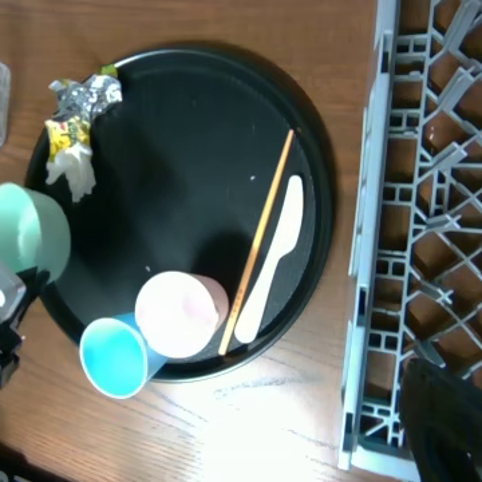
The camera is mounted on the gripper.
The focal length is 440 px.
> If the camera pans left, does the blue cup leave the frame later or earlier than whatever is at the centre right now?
later
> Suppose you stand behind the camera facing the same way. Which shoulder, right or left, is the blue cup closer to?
left
